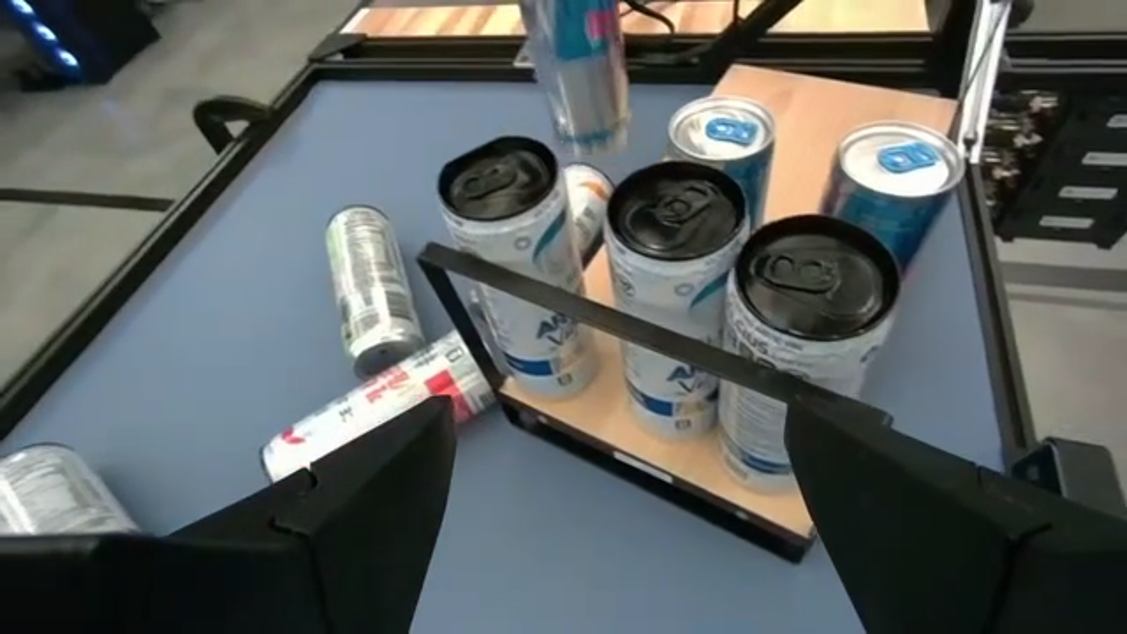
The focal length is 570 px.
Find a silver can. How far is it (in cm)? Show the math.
Location: (381, 331)
Edges: (336, 297), (406, 278)
Size in pixels = √((406 − 336)² + (297 − 278)²) = 73 px
Actual size ≈ 5.4 cm
Depth = focal length × actual size ÷ size in pixels = 570 × 5.4 ÷ 73 = 42.2 cm
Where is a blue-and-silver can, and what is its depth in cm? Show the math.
Location: (573, 27)
Edges: (538, 79), (625, 68)
Size in pixels = √((625 − 538)² + (79 − 68)²) = 88 px
Actual size ≈ 4.8 cm
Depth = focal length × actual size ÷ size in pixels = 570 × 4.8 ÷ 88 = 31.1 cm
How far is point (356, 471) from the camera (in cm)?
7.4
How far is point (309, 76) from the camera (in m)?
0.739
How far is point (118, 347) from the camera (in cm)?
50.9
